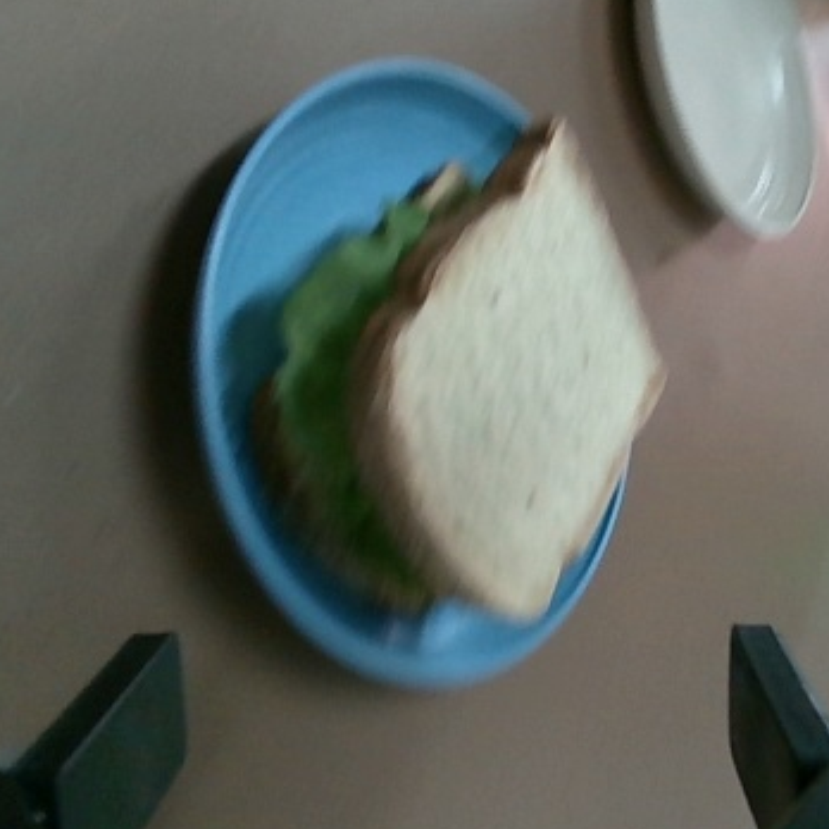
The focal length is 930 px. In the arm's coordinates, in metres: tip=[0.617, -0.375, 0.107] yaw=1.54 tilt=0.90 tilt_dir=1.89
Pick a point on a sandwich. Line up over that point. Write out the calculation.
Sandwich: at (501, 408)
Going straight down, the gripper lands at: (142, 600)
Offset right in the picture ≈ 0.072 m
Offset up in the picture ≈ 0.049 m
Picture right, in the arm's axes = (cos(yaw), sin(yaw)) = (cos(1.54), sin(1.54)) = (0.031, 1.000)
Picture up, in the arm's axes = (-sin(yaw), cos(yaw)) = (-1.000, 0.031)
Move = offset right × picture right + offset up × picture up = 0.072 × (0.031, 1.000) + 0.049 × (-1.000, 0.031) = (-0.047, 0.074) m
Goal = tip + move = (0.617, -0.375) + (-0.047, 0.074) = (0.570, -0.301) m
Distance to move = √((-0.047)² + 0.074²) = 0.088 m
Already lined up (within 0.02 m)? 0.088 ≥ 0.02, so no
